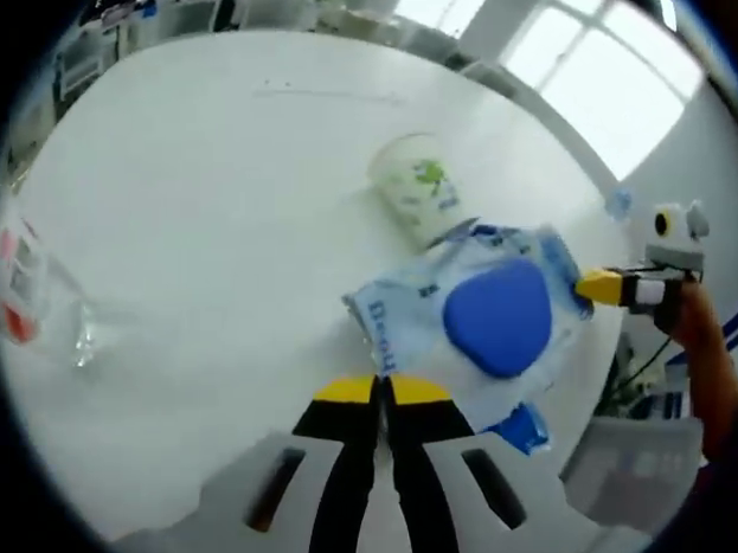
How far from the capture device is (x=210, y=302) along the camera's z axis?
0.422 ft

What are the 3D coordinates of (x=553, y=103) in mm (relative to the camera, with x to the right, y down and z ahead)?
(1658, -1557, 1389)

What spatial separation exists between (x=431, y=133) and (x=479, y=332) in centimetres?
31.9

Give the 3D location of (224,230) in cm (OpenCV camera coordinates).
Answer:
(-10.1, -3.1, 15.3)

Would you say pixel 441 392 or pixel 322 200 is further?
pixel 322 200

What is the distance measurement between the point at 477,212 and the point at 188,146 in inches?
12.59

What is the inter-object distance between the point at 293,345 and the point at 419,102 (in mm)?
470

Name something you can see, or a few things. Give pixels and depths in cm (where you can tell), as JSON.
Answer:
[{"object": "paper cup", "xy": [417, 186], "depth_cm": 16.4}, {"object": "clear plastic bottle", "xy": [38, 304]}, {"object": "pale blue wipes pack", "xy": [494, 316], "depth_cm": 13.5}, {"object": "white table", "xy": [204, 192], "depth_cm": 15.9}]

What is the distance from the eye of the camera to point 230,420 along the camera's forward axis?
0.105 meters

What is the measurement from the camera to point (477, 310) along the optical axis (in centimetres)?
13.4

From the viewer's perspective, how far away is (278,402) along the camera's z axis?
12.0 cm

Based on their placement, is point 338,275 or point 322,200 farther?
point 322,200

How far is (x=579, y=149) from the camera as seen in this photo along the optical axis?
4.492 feet

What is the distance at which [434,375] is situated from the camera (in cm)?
12.0

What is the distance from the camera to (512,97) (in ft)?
5.557

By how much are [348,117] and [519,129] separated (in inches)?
29.18

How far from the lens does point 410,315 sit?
0.124 metres

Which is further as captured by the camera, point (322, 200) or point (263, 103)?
point (263, 103)
